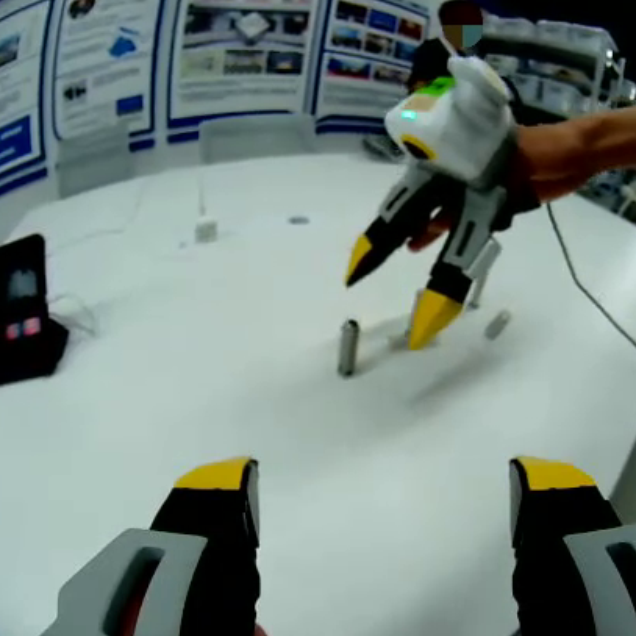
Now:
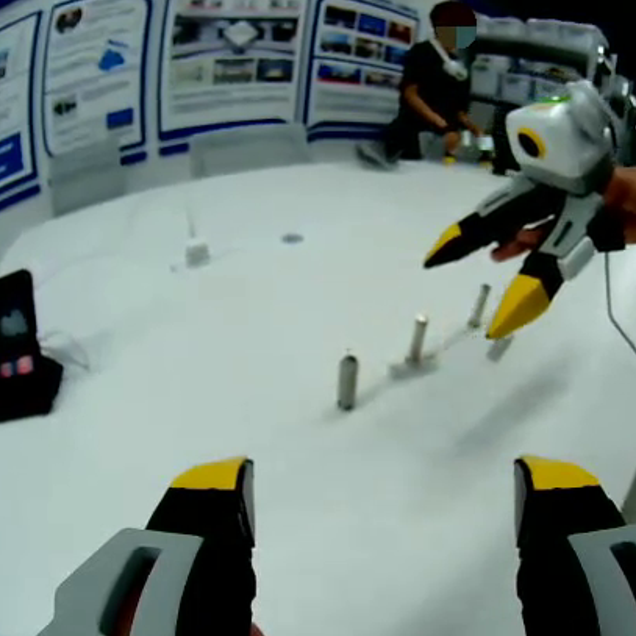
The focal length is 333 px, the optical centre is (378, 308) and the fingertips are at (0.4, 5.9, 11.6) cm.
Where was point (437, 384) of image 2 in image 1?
[436, 356]
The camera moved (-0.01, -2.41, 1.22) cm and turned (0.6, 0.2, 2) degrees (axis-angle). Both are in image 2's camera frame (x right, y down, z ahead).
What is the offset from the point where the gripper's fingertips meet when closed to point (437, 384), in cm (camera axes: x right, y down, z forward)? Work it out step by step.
Same point in image 1: (436, 356)
Lens distortion: small
Corrected for the turn = (436, 356) rotated by (-0.6, -0.2, -2) degrees = (437, 357)
Disparity in y = 357 - 384 = -27 px
Pixels from centre = 357 - 308 = 49 px
Depth = (focal length * move down - pixels from centre * move ahead) / disparity = (333 * (-2.41) - 49 * 1.22) / (-27) = (-802.53 - 59.78) / (-27) = -862.31 / (-27) = 31.9 cm
Right of the camera ≈ 5.8 cm
Down from the camera ≈ 7.6 cm
From the fingertips = (right, down, depth) - fingertips = (5.8, 7.6, 31.9) - (0.4, 5.9, 11.6) = (5.4, 1.7, 20.3) cm
If I closed now, would that point be between the fingertips? no
